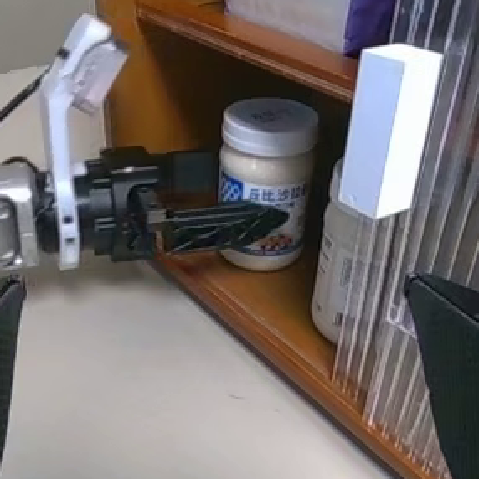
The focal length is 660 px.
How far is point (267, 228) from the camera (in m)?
0.337
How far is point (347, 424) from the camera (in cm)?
27.9
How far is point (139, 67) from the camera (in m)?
0.354
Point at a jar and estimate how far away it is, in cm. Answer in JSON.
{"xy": [268, 133], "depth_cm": 31.8}
